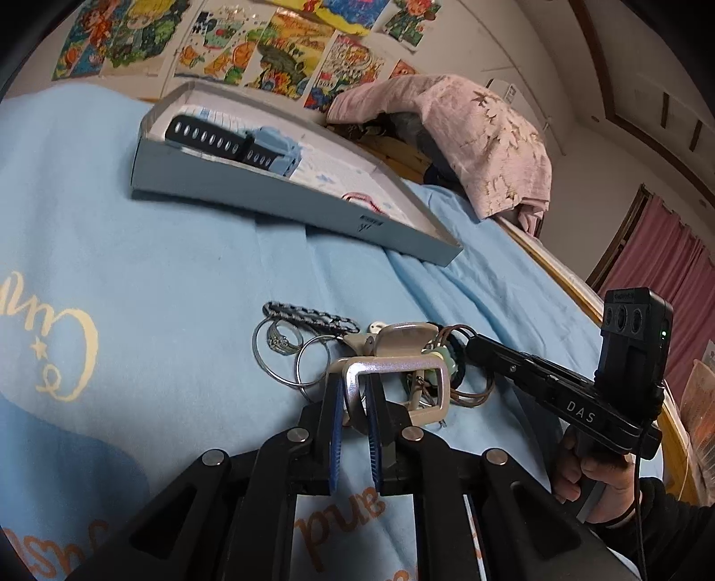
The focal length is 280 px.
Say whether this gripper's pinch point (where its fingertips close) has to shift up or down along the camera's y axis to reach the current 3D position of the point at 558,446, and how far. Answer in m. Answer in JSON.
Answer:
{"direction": "down", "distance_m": 0.074}

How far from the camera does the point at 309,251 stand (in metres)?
0.195

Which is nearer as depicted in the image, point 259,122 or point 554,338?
point 554,338

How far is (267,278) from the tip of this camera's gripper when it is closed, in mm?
77

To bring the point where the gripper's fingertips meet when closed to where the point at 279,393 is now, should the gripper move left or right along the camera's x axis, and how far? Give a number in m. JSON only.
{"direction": "left", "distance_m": 0.031}

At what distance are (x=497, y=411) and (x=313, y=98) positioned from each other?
116.5cm

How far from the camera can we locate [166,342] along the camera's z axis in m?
0.092

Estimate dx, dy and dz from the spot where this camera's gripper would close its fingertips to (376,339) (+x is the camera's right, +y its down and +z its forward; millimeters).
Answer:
(12, -21, 2)

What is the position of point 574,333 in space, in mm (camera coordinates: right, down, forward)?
(291, 29, 274)

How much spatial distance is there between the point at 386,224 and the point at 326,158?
0.636 ft

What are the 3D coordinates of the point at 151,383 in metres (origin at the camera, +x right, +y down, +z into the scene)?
(-0.073, 0.026, 0.078)

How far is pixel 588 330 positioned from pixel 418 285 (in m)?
0.307

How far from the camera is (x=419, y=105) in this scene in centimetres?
51.4

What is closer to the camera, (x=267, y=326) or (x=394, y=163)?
(x=267, y=326)

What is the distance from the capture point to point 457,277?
0.313 meters

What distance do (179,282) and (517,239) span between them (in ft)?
1.980

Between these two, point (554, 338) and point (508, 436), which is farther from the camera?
point (554, 338)

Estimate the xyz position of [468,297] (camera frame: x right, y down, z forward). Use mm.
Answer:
(123, -15, 276)

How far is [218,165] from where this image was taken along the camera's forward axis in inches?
5.28

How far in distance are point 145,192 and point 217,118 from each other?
187 millimetres

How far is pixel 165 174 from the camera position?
0.121 m

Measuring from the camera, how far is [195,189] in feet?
0.459

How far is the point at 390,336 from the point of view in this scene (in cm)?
13.1

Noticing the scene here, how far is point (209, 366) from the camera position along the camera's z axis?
0.099 m

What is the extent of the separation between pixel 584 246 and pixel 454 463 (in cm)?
286.6

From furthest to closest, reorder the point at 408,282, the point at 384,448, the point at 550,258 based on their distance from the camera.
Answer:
the point at 550,258 > the point at 408,282 > the point at 384,448

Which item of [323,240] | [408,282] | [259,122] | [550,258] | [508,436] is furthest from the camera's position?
[550,258]
